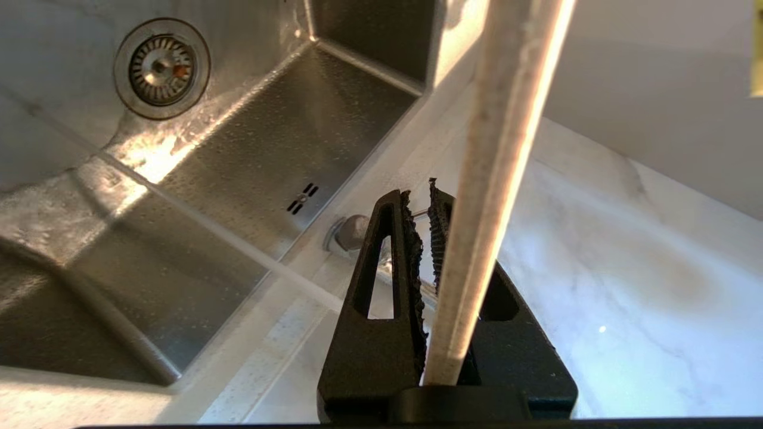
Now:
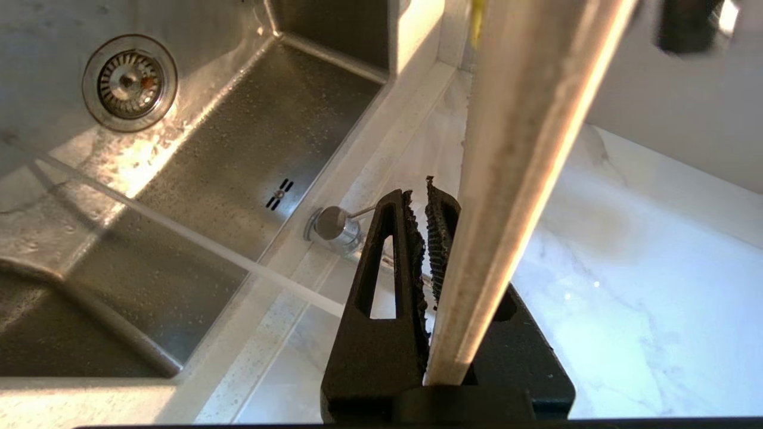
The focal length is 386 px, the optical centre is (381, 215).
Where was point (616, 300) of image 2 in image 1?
[652, 344]
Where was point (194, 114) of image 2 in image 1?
[221, 109]
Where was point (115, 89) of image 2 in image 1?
[147, 73]
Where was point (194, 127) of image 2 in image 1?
[220, 123]
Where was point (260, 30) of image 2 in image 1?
[297, 32]
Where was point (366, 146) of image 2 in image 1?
[395, 159]
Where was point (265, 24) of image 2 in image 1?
[303, 27]
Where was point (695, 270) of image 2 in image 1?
[740, 319]
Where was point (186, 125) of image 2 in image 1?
[212, 119]
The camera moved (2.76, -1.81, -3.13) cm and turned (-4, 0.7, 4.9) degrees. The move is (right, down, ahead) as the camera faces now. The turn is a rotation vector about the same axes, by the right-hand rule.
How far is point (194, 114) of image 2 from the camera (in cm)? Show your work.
Same point in image 1: (221, 109)
Lens distortion: small
Without the rotation = (221, 109) rotated by (4, -0.7, -4.9) degrees = (202, 94)
Parallax in y = 94 - 114 = -20 px
Pixels from centre = 94 - 215 = -121 px
Depth = (focal length × move down - pixels from centre × move ahead) / parallax = (386 × (-1.81) - (-121) × (-3.13)) / (-20) = (-698.66 - 378.73) / (-20) = -1077.39 / (-20) = 53.9 cm
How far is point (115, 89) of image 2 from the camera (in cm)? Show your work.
Same point in image 1: (147, 73)
Lens distortion: small
Without the rotation = (147, 73) rotated by (4, -0.7, -4.9) degrees = (121, 62)
Parallax in y = 62 - 89 = -27 px
Pixels from centre = 62 - 215 = -153 px
Depth = (focal length × move down - pixels from centre × move ahead) / parallax = (386 × (-1.81) - (-153) × (-3.13)) / (-27) = (-698.66 - 478.89) / (-27) = -1177.55 / (-27) = 43.6 cm
